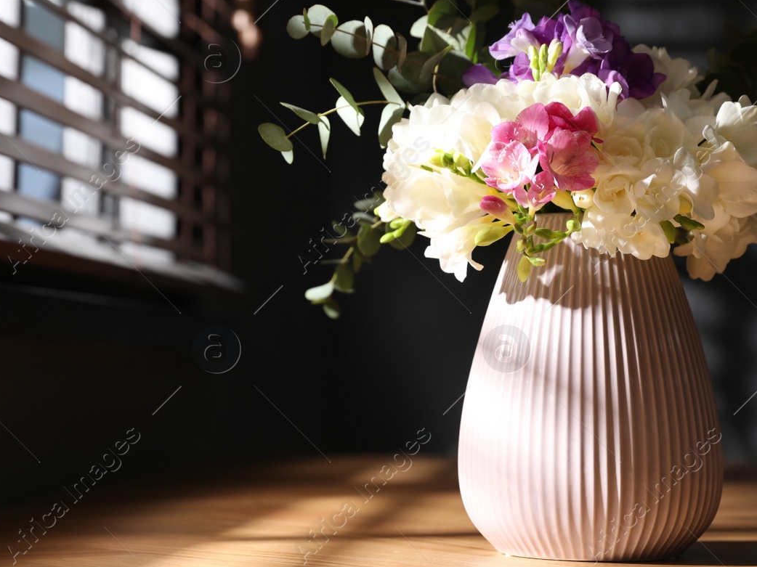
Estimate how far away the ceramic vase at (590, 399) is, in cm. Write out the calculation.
Edges: (569, 238), (569, 560)
Actual span ≈ 25.8 cm
Span in pixels = 560 - 238 = 322 px
Focal length ≈ 920 px
Depth = focal length × actual span / span in pixels = 920 × 25.8 / 322 = 73.7 cm
